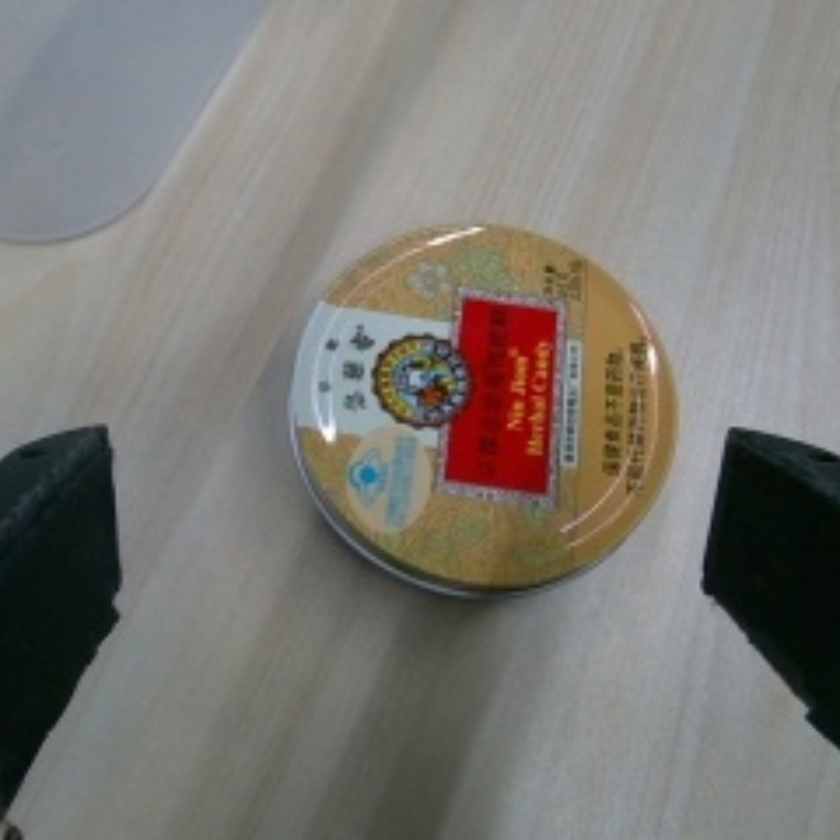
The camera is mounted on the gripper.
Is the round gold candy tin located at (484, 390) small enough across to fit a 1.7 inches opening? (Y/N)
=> N
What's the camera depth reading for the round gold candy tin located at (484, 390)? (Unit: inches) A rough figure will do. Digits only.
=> 5
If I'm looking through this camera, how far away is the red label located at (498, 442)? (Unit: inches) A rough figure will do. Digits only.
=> 5
